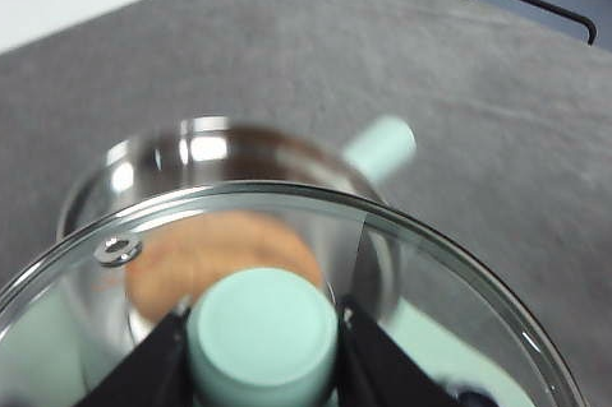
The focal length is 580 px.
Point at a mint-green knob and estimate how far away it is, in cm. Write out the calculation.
Position in the image: (261, 329)
Opposite edges: (189, 351), (335, 351)
Apparent size = 335 - 189 = 146 px
Actual size: about 2.7 cm
Distance from the camera = focal length * actual size / apparent size = 580 * 2.7 / 146 = 10.7 cm
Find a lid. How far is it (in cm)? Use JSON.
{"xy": [82, 306], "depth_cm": 16.9}
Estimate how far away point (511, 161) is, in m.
0.556
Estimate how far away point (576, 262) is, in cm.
46.8
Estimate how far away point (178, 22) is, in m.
0.679
